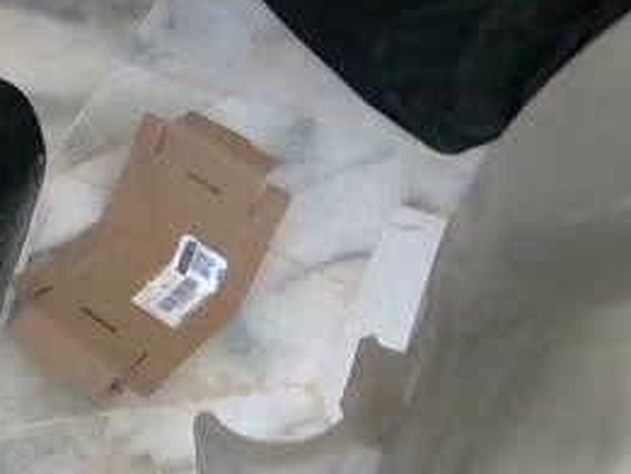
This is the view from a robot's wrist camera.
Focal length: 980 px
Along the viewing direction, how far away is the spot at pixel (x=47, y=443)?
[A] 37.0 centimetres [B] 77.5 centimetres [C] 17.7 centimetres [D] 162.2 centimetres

B

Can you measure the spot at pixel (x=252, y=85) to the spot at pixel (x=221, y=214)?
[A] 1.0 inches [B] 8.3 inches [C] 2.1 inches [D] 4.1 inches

B

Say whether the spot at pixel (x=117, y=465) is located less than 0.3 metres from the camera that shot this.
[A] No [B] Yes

A

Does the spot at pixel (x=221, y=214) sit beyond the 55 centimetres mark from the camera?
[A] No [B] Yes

B

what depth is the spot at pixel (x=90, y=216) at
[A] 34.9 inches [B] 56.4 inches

A

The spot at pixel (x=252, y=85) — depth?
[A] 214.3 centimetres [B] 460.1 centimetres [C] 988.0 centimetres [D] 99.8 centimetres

D

